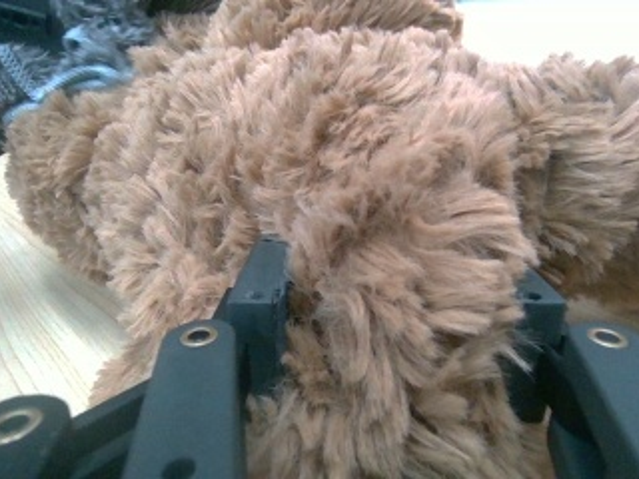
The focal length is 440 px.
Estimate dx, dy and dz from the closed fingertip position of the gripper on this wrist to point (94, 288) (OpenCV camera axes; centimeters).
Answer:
(-13.9, 2.1, 13.6)

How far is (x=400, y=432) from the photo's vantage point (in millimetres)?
68

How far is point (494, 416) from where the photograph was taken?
71 millimetres

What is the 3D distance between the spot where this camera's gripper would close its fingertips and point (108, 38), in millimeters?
148

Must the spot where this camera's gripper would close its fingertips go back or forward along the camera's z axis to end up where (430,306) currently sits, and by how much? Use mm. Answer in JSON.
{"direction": "back", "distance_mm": 40}

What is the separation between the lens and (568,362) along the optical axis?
2.55 inches

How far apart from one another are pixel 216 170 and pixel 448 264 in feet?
0.174

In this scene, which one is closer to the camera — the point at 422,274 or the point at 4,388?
the point at 422,274

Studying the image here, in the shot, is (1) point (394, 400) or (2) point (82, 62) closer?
(1) point (394, 400)

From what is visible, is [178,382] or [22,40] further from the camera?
[22,40]

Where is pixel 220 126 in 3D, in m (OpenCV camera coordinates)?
(-0.022, -0.025, 0.096)

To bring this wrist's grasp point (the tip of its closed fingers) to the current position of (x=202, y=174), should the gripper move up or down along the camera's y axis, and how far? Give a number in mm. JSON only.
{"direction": "up", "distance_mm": 21}

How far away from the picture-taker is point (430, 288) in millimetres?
72

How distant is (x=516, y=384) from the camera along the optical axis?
0.241 feet

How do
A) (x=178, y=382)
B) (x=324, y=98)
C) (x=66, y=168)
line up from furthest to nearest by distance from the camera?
1. (x=66, y=168)
2. (x=324, y=98)
3. (x=178, y=382)

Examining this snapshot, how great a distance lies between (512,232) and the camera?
0.074 metres

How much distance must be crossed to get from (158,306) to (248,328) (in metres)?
0.036

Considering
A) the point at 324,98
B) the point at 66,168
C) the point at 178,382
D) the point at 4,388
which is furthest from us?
the point at 4,388

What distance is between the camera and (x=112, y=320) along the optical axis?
0.224 m

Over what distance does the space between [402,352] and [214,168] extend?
0.055 meters

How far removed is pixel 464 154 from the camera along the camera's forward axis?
0.252ft

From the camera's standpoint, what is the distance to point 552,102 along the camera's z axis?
0.093 m

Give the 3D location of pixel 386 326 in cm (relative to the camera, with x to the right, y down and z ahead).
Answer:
(1.1, 1.4, 7.2)

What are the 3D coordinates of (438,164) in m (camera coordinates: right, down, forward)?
(0.021, -0.013, 0.076)

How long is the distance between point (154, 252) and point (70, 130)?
9.0 centimetres

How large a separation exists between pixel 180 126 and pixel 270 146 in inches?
1.20
